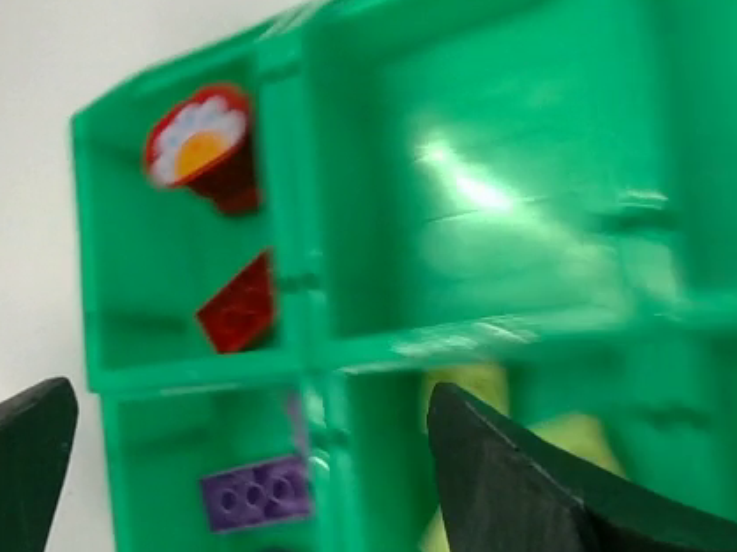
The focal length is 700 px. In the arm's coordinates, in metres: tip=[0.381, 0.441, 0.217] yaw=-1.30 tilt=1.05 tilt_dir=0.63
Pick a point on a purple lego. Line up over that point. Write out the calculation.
Purple lego: at (261, 492)
Going straight down, the gripper lands at: (486, 378)
Offset right in the picture: about -0.107 m
Offset up in the picture: about -0.059 m
Picture right, in the arm's axes = (cos(yaw), sin(yaw)) = (cos(-1.30), sin(-1.30)) = (0.267, -0.964)
Picture up, in the arm's axes = (-sin(yaw), cos(yaw)) = (0.964, 0.267)
Move = offset right * picture right + offset up * picture up = -0.107 * (0.267, -0.964) + (-0.059) * (0.964, 0.267) = (-0.085, 0.087) m
New position = tip + move = (0.381, 0.441) + (-0.085, 0.087) = (0.296, 0.528) m
Distance to move = sqrt((-0.085)^2 + 0.087^2) = 0.122 m
Lined up to begin with (within 0.02 m)? 0.122 >= 0.02, so no
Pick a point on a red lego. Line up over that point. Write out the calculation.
Red lego: at (237, 316)
Going straight down, the gripper lands at: (486, 378)
Offset right in the picture: about -0.116 m
Offset up in the picture: about 0.030 m
Picture right, in the arm's axes = (cos(yaw), sin(yaw)) = (cos(-1.30), sin(-1.30)) = (0.267, -0.964)
Picture up, in the arm's axes = (-sin(yaw), cos(yaw)) = (0.964, 0.267)
Move = offset right * picture right + offset up * picture up = -0.116 * (0.267, -0.964) + 0.030 * (0.964, 0.267) = (-0.002, 0.120) m
New position = tip + move = (0.381, 0.441) + (-0.002, 0.120) = (0.379, 0.561) m
Distance to move = sqrt((-0.002)^2 + 0.120^2) = 0.120 m
Lined up to begin with (within 0.02 m)? 0.120 >= 0.02, so no
